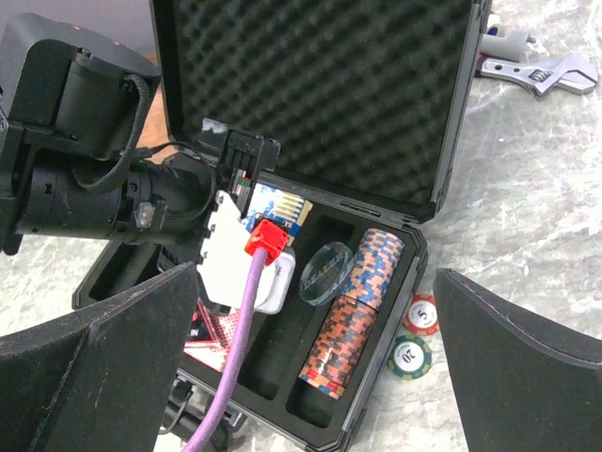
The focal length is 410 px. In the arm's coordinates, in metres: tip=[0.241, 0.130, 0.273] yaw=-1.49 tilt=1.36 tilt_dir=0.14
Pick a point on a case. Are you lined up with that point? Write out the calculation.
Case: pixel (337, 75)
Where the gripper would land if lowered vertically: (403, 373)
Error right in the image ≈ -0.024 m
Error up in the image ≈ 0.245 m
Image right, in the arm's axes = (cos(yaw), sin(yaw)) = (cos(-1.49), sin(-1.49)) = (0.081, -0.997)
Image up, in the arm's axes = (-sin(yaw), cos(yaw)) = (0.997, 0.081)
Move = error right × image right + error up × image up = -0.024 × (0.081, -0.997) + 0.245 × (0.997, 0.081) = (0.242, 0.044) m
Target = tip + move = (0.241, 0.130) + (0.242, 0.044) = (0.483, 0.174) m
Length of the move = √(0.242² + 0.044²) = 0.246 m
Lined up (within 0.02 m)? 0.246 ≥ 0.02, so no
